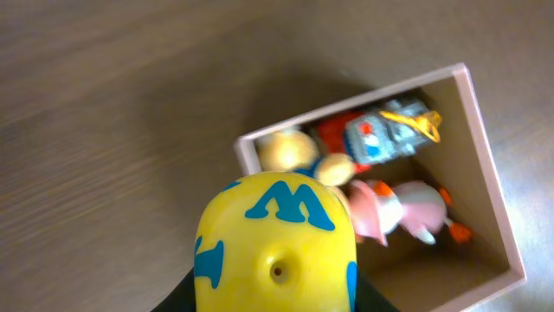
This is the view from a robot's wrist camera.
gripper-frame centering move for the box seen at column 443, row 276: right: 6.4 in, down: 6.1 in
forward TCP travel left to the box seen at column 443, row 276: 4.8 in
